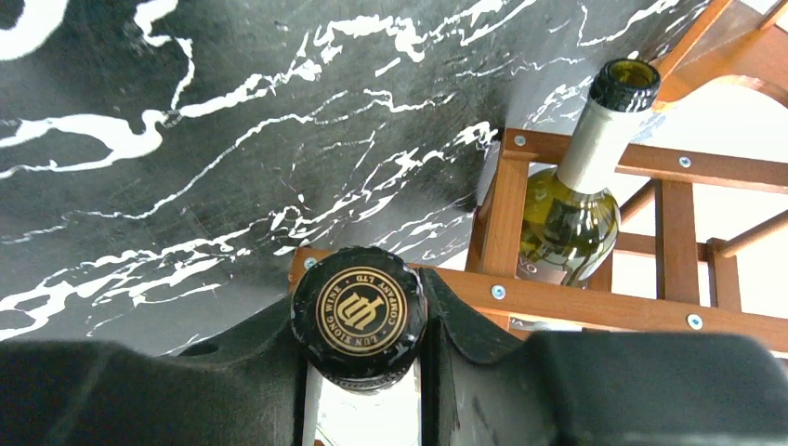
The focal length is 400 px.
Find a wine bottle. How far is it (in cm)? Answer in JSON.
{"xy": [360, 302], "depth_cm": 8.5}
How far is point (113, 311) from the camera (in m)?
0.18
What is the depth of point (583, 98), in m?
0.31
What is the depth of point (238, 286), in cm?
22.6
